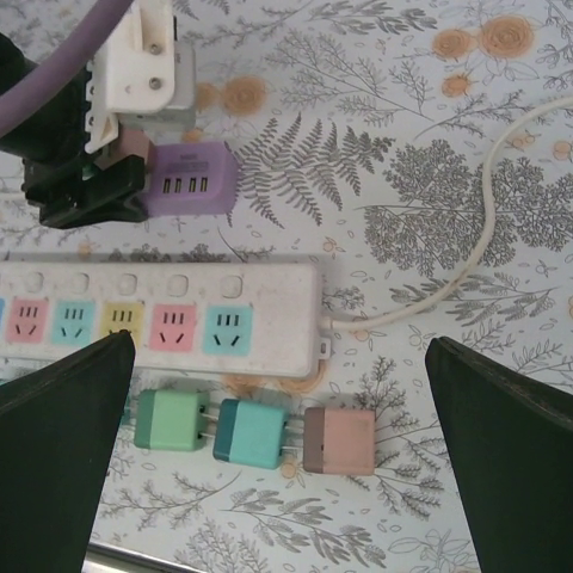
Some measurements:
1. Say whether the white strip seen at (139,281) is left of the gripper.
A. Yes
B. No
A
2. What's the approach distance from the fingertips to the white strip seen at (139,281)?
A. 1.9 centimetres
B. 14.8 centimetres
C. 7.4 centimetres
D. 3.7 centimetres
B
